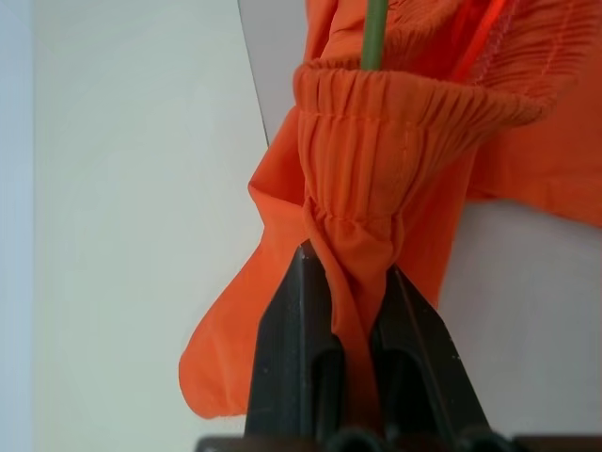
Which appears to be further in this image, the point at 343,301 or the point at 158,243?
the point at 158,243

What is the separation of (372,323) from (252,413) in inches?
1.01

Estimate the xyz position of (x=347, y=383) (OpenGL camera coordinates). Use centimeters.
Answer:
(0.8, -2.7, -6.2)

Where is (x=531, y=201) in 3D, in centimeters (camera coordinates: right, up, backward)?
(12.1, 1.3, -19.4)

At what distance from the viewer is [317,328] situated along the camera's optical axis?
61 mm

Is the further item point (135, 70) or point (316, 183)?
point (135, 70)

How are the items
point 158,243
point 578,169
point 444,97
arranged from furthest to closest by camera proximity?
point 158,243 → point 578,169 → point 444,97

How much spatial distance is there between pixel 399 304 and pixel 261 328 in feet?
0.08

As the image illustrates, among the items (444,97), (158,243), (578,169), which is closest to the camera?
(444,97)

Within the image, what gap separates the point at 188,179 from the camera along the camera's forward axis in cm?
32.8

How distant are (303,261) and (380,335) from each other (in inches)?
0.74

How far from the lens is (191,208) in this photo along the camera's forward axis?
0.32 meters

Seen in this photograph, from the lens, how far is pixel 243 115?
1.020ft

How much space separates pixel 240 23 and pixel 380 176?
12.76 inches

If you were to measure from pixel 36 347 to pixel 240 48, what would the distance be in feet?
1.40

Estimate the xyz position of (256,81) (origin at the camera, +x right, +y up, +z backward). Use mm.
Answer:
(-39, 121, -310)

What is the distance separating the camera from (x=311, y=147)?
0.215ft

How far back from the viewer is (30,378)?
0.45m

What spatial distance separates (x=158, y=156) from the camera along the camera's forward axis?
13.88 inches

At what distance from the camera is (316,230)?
6.8cm

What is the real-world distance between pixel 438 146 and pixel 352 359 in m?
0.04

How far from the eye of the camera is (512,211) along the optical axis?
7.88 inches

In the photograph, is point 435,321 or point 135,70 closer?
point 435,321
